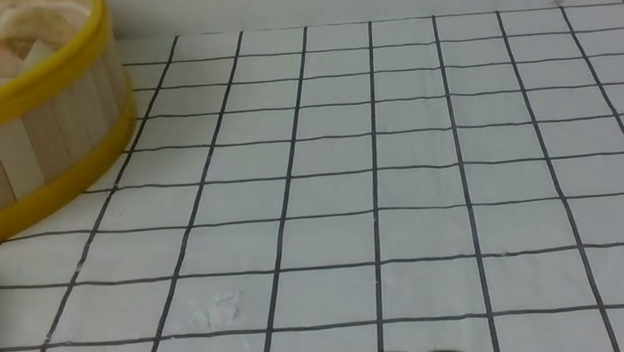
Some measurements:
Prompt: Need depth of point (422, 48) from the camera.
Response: It's roughly 0.57 m from the lens.

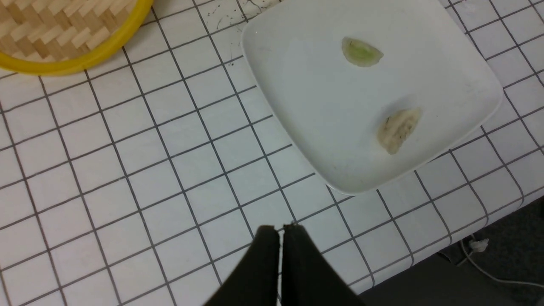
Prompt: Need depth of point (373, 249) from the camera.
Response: It's roughly 0.40 m from the lens.

